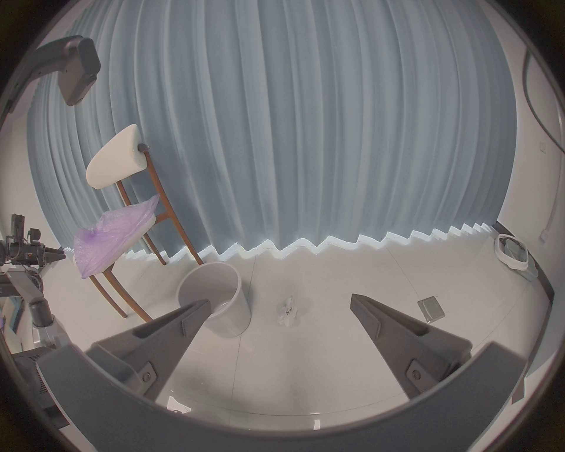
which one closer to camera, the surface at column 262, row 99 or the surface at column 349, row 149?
the surface at column 262, row 99

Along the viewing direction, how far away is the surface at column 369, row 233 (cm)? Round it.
90 cm

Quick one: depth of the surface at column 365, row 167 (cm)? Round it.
66 cm

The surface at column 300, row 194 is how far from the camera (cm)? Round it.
73 cm

